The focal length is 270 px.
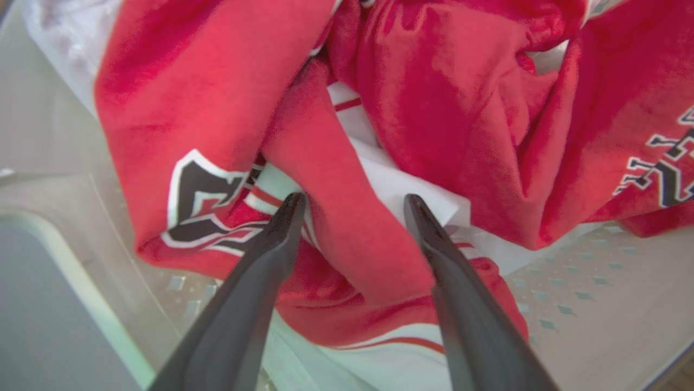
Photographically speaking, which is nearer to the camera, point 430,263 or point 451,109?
point 430,263

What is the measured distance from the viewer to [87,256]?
0.08m

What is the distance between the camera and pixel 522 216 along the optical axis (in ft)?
0.36

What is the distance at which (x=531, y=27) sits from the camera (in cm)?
10.4

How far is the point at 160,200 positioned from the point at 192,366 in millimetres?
50

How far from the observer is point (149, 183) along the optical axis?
79mm

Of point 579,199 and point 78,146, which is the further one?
point 579,199

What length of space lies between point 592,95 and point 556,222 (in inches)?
2.25

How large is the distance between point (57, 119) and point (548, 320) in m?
0.22

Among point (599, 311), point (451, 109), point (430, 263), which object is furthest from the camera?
point (599, 311)

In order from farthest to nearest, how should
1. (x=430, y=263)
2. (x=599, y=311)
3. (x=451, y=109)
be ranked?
(x=599, y=311), (x=451, y=109), (x=430, y=263)

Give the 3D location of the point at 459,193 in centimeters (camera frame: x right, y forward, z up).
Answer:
(4.9, 11.6, -0.3)

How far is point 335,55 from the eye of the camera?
103 mm

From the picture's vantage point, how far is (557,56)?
0.376 ft

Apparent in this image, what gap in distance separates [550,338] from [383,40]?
0.509 feet

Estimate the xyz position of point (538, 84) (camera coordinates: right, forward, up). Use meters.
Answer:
(0.079, 0.106, 0.042)

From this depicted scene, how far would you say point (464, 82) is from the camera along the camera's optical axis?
0.308ft

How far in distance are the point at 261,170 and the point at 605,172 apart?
0.15m

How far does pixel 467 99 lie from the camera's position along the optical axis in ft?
0.31

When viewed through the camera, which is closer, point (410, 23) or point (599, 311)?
point (410, 23)

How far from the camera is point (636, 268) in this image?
0.13 m

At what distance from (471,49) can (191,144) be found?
99 millimetres

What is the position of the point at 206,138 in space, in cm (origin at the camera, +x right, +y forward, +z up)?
(-4.2, 7.8, 1.4)
